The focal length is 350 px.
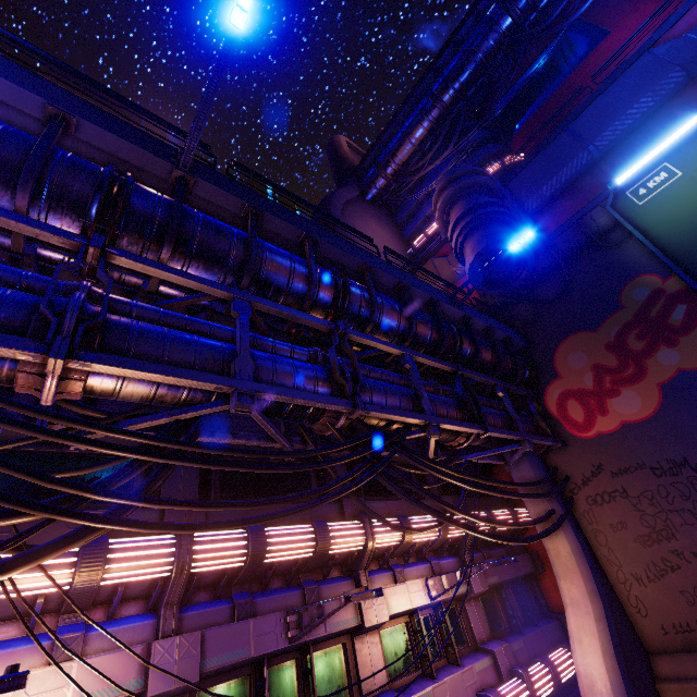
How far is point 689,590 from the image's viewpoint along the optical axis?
10375 millimetres

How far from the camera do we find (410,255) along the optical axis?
37750 mm

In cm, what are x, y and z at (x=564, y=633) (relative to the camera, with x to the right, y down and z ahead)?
(847, 1116, 1366)

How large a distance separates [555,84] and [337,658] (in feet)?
137

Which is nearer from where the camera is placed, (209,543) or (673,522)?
(209,543)

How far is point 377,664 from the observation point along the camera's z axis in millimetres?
9094

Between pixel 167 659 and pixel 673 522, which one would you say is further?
pixel 673 522

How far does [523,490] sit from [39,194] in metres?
15.7

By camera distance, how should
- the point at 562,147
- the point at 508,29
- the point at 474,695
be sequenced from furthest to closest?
1. the point at 508,29
2. the point at 562,147
3. the point at 474,695

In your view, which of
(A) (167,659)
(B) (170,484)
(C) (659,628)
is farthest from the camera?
(C) (659,628)

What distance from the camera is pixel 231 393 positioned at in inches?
228

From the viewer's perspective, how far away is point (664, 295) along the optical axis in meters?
12.5

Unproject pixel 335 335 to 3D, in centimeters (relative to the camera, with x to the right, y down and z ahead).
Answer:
(-30, -30, 834)

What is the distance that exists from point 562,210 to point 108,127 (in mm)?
19838

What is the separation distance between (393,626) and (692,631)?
8689 mm

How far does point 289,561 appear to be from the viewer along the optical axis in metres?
8.66

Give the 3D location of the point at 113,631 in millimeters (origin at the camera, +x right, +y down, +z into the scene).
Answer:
(-4348, 5236, 6457)

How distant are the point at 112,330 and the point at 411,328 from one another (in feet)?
23.7

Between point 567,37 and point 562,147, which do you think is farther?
point 567,37

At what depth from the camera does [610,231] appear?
14.3m

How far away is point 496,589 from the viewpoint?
13.5 m

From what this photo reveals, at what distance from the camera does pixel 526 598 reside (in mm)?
13672

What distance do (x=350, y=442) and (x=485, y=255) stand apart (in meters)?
9.99
